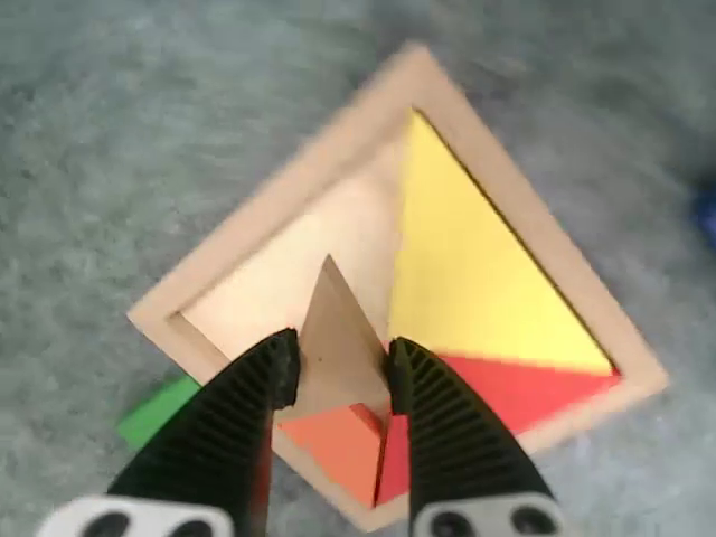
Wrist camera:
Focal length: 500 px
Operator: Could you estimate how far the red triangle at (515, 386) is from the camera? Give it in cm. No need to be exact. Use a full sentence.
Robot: The red triangle at (515, 386) has a depth from the camera of 16 cm.
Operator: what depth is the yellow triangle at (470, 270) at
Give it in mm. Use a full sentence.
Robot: The yellow triangle at (470, 270) appears at a camera distance of 146 mm.
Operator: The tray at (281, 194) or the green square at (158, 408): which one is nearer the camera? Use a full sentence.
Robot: Checking the tray at (281, 194) against the green square at (158, 408), the one with less depth is the tray.
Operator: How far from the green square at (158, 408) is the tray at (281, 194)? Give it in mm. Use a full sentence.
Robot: The distance from the tray at (281, 194) to the green square at (158, 408) is 93 mm.
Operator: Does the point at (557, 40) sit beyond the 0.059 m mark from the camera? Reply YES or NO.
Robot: YES
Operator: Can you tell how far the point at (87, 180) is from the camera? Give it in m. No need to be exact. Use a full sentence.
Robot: From the lens, the point at (87, 180) is about 0.15 m away.
